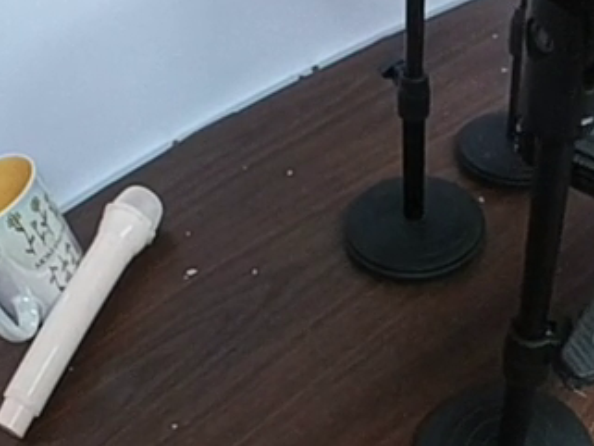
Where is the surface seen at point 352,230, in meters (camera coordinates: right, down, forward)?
(0.044, 0.006, 0.491)

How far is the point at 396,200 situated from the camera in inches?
19.93

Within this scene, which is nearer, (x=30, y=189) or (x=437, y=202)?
(x=30, y=189)

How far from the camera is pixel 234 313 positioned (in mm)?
473

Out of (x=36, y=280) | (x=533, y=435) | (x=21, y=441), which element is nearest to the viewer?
(x=533, y=435)

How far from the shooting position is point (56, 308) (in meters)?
0.463

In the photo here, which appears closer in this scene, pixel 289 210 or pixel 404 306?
pixel 404 306

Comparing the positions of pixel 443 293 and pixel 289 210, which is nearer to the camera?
pixel 443 293

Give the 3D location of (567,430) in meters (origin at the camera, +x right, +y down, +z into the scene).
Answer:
(0.162, 0.125, 0.336)

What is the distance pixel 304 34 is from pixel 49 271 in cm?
41.7

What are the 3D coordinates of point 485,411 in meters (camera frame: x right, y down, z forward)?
(0.115, 0.117, 0.359)

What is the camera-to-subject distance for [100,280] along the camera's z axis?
0.485 meters

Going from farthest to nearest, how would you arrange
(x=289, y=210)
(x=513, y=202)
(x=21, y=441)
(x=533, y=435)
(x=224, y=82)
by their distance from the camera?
(x=224, y=82) > (x=289, y=210) > (x=513, y=202) > (x=21, y=441) > (x=533, y=435)

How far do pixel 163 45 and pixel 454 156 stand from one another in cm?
31.7

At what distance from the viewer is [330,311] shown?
0.457m

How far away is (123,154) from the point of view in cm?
65.7

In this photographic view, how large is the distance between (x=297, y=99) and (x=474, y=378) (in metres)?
0.393

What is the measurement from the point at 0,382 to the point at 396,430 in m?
0.320

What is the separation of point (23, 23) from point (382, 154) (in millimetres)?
361

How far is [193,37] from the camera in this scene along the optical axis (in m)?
0.642

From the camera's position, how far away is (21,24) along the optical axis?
1.717 feet

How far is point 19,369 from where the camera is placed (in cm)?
43.0

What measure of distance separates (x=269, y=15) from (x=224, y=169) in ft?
0.658
